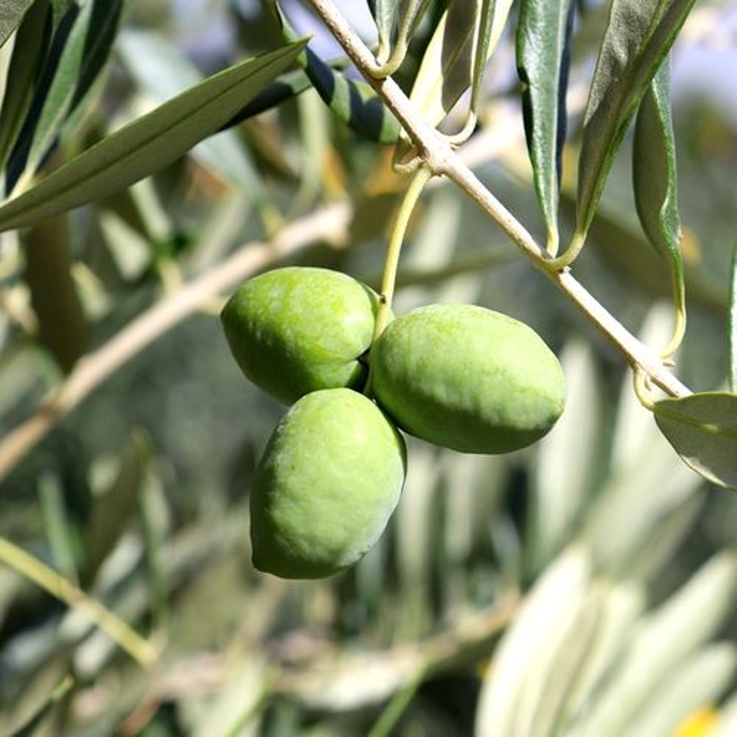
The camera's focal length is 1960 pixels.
The camera sees the unripe olive at pixel (467, 379) at a depth of 21.8cm.
Seen from the camera, the point at (16, 112) lies further off than the olive stem at pixel (397, 248) by about 4.5cm.
Between the point at (348, 451) and the olive leaf at pixel (659, 186), the one lying at greater depth is the olive leaf at pixel (659, 186).
The vector from the olive stem at pixel (397, 248) to the olive leaf at pixel (659, 186) has a length of 4.6cm.
The point at (335, 286) sits 23.2cm from the camera.
Looking through the camera, the point at (528, 46) is about 26.0cm away.
The distance from the point at (16, 112) to the unripe olive at pixel (467, 379) is 8.8cm.
